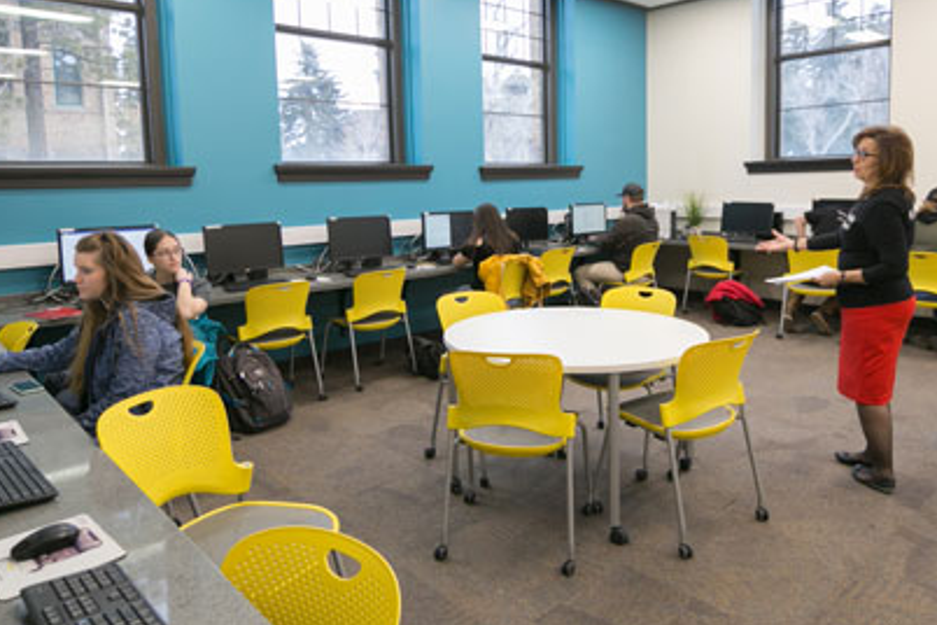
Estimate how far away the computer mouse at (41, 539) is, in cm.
135.6
